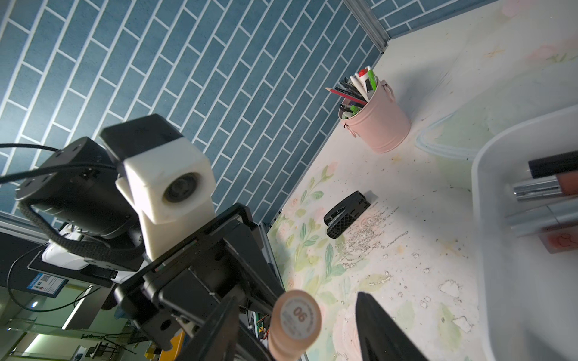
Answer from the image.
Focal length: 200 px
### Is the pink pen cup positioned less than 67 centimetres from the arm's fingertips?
Yep

